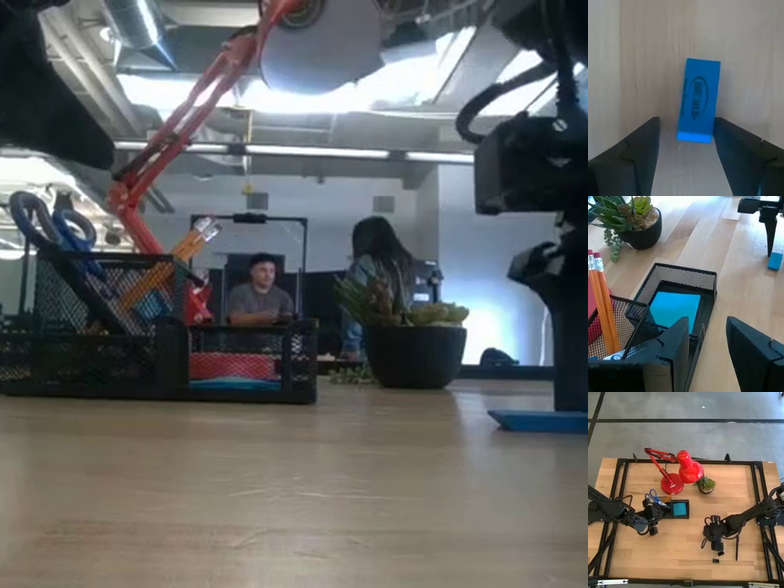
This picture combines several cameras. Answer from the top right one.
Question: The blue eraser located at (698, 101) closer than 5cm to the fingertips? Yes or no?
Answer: Yes.

